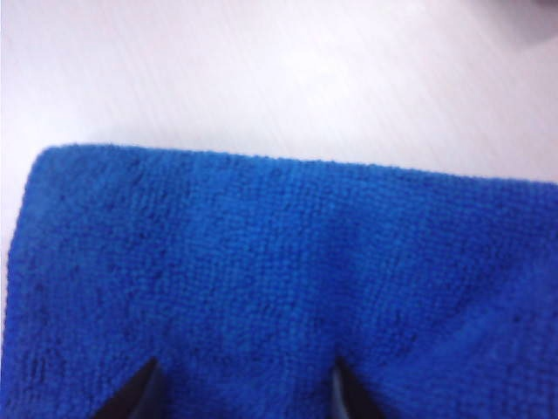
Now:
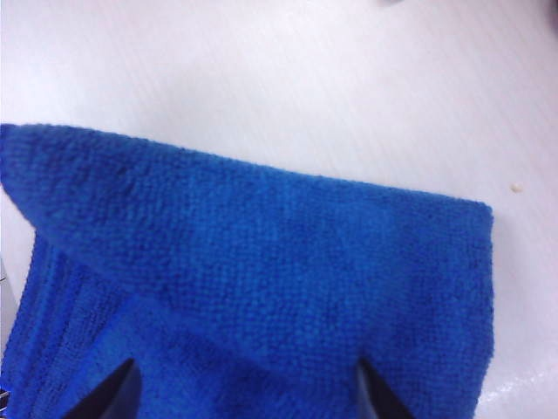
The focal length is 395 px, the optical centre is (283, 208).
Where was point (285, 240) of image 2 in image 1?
moved
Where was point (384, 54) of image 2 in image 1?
[529, 116]
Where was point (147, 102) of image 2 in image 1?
hidden
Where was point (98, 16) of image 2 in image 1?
[122, 81]
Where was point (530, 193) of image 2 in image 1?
out of view
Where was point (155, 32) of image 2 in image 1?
[197, 99]
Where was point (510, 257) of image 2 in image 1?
out of view
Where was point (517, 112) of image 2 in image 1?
out of view
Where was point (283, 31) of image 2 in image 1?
[374, 91]
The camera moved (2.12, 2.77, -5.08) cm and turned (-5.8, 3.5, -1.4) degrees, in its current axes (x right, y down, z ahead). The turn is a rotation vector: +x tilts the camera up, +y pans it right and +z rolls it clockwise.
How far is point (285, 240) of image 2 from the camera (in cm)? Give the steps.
In image 1: it moved, so can't triangulate
Estimated depth ≈ 11.4 cm
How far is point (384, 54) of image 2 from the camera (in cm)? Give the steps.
In image 1: (529, 116)
Lens distortion: small
With the camera's turn undone = (529, 116) rotated by (5.8, -3.5, 1.4) degrees = (506, 83)
Disparity in x = 506 − 384 = 122 px
Pixels from centre = 506 − 283 = 223 px
Depth = (focal length × move right − pixels from centre × move ahead) / disparity = (395 × 2.12 − 223 × (-5.08)) / 122 = (837.4 − (-1132.84)) / 122 = 1970.24 / 122 = 16.1 cm
